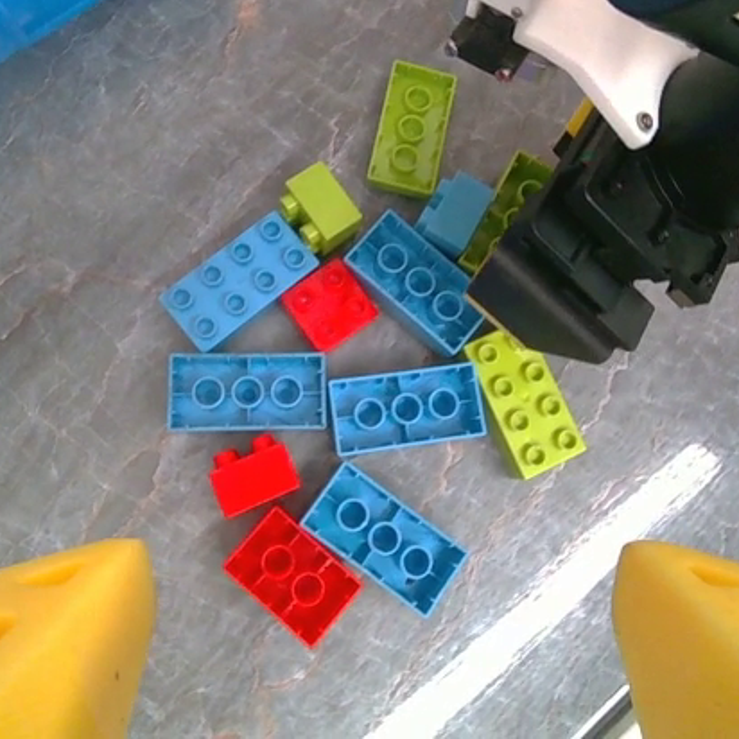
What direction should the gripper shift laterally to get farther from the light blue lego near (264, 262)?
right
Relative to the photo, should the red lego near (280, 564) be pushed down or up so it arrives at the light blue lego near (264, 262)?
up
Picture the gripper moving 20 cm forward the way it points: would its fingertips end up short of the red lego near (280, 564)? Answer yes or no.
no
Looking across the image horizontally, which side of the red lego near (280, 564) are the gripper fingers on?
right
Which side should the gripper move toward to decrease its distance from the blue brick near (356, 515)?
left
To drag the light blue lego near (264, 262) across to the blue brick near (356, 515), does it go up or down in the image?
down
